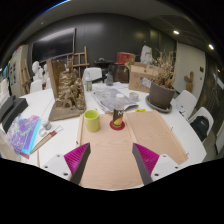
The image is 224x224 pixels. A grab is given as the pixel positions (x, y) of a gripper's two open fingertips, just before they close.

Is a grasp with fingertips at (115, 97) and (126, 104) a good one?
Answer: Yes

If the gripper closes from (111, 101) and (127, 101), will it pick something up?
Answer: Yes

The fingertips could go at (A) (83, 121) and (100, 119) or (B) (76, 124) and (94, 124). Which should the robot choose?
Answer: A

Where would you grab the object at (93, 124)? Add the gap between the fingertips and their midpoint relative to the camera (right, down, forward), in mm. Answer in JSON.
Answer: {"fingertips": [[83, 119], [100, 117]], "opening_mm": 90, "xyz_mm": [-106, 37, 442]}

